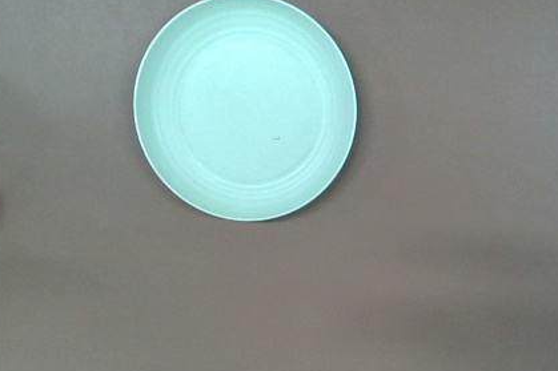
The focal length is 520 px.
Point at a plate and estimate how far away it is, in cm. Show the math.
Location: (245, 95)
Edges: (135, 107), (356, 107)
Apparent span = 356 - 135 = 221 px
Actual span ~ 22.6 cm
Distance = focal length * actual span / apparent span = 520 * 22.6 / 221 = 53.2 cm
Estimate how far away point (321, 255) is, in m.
0.582
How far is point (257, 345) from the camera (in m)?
0.607
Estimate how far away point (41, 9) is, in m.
0.528
